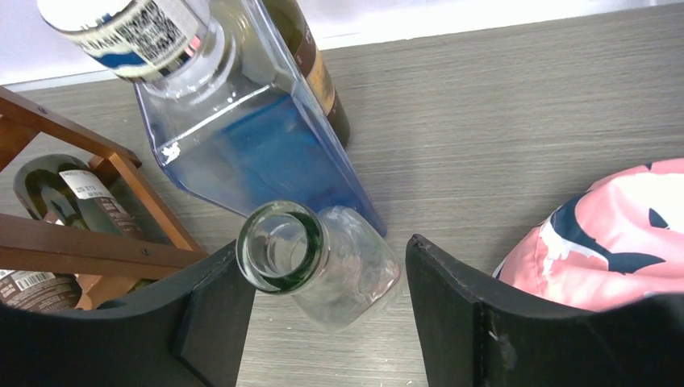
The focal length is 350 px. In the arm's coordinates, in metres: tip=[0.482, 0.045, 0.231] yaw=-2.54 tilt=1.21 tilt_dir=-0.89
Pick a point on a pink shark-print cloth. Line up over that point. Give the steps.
Pink shark-print cloth: pixel (599, 258)
Going straight down, the gripper lands at: (330, 239)
Offset right in the image ≈ 0.163 m
Offset up in the image ≈ 0.007 m (measured in the arm's xy plane; from this camera angle, the point appears below the landing spot)
Image right, in the arm's axes = (cos(yaw), sin(yaw)) = (cos(-2.54), sin(-2.54)) = (-0.824, -0.566)
Image up, in the arm's axes = (-sin(yaw), cos(yaw)) = (0.566, -0.824)
Move = offset right × image right + offset up × image up = 0.163 × (-0.824, -0.566) + 0.007 × (0.566, -0.824) = (-0.130, -0.098) m
Target = tip + move = (0.482, 0.045) + (-0.130, -0.098) = (0.352, -0.053) m
Distance to move = √((-0.130)² + (-0.098)²) = 0.163 m
Lined up before the move (within 0.02 m)? 0.163 ≥ 0.02, so no
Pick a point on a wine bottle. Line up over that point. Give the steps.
Wine bottle: pixel (63, 193)
Going straight down, the gripper lands at: (330, 239)
Offset right in the image ≈ -0.320 m
Offset up in the image ≈ 0.091 m
Image right, in the arm's axes = (cos(yaw), sin(yaw)) = (cos(-2.54), sin(-2.54)) = (-0.824, -0.566)
Image up, in the arm's axes = (-sin(yaw), cos(yaw)) = (0.566, -0.824)
Move = offset right × image right + offset up × image up = -0.320 × (-0.824, -0.566) + 0.091 × (0.566, -0.824) = (0.315, 0.106) m
Target = tip + move = (0.482, 0.045) + (0.315, 0.106) = (0.797, 0.151) m
Distance to move = √(0.315² + 0.106²) = 0.332 m
Lined up before the move (within 0.02 m)? 0.332 ≥ 0.02, so no
